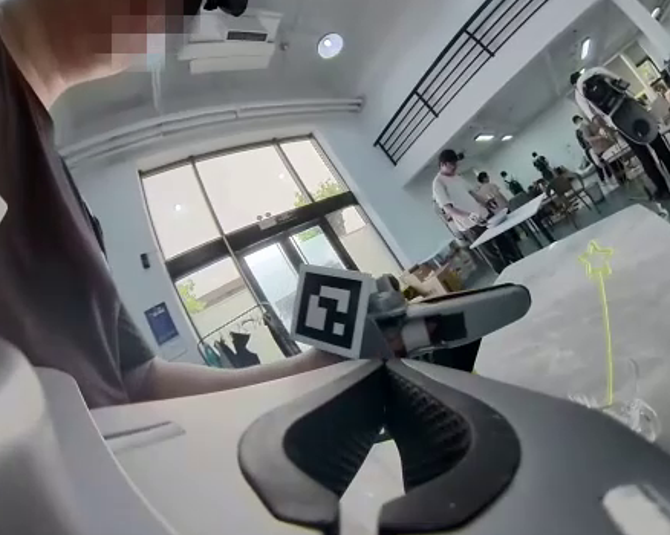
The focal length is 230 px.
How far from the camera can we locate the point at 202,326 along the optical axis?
9.569ft

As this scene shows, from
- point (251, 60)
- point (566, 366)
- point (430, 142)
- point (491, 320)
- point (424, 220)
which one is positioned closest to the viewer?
point (491, 320)

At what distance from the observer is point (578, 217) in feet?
6.732

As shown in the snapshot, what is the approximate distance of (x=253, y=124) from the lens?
3.853 metres

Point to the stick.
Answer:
[606,323]

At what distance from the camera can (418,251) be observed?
166.41 inches

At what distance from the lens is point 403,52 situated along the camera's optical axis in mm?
3276

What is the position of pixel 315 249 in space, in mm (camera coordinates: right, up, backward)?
(-323, 291, -3909)

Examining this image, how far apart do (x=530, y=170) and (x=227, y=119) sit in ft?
23.313

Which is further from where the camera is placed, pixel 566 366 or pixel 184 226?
pixel 184 226

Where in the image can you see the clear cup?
[632, 416]

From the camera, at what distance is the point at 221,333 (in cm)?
275.4

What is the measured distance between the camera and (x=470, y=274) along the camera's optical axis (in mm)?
3736

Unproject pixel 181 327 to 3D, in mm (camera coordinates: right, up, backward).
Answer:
(-1842, -726, -2608)

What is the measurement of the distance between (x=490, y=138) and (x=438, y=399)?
6132 mm

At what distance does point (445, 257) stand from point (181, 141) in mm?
5008

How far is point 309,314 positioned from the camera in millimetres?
188

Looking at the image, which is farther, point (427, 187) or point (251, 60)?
point (427, 187)

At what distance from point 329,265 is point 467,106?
11.855ft
